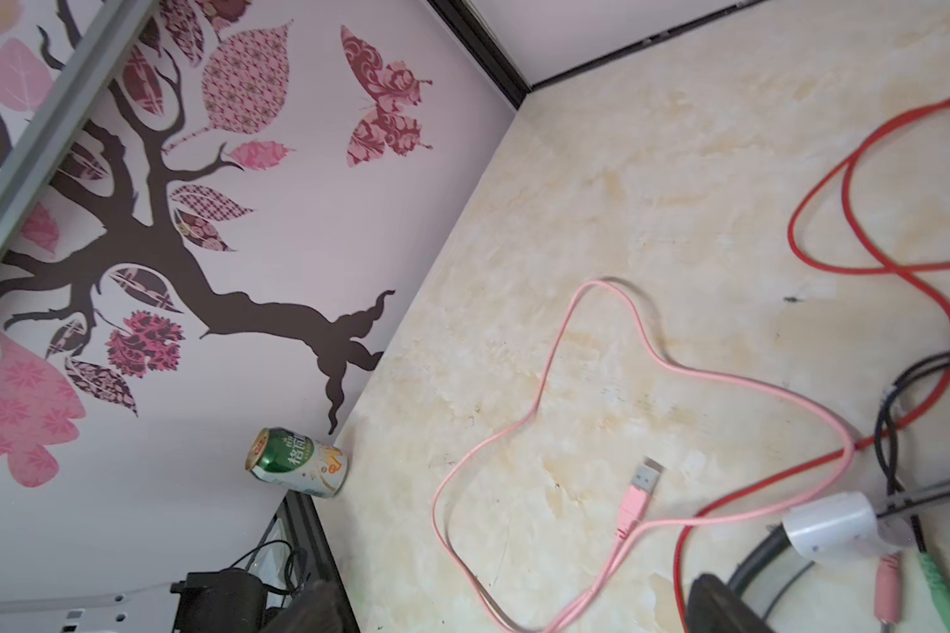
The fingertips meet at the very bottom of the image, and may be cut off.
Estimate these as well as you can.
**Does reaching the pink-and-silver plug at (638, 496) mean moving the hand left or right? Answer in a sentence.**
To grasp the pink-and-silver plug at (638, 496), the jaws have to slide right.

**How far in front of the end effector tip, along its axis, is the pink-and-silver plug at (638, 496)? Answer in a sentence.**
To be level with the pink-and-silver plug at (638, 496), the gripper must still advance 15.9 centimeters.

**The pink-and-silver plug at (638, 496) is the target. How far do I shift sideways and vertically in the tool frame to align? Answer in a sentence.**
The alignment correction needed for the pink-and-silver plug at (638, 496) in the tool frame is 9.0 centimeters right and 12.7 centimeters down.

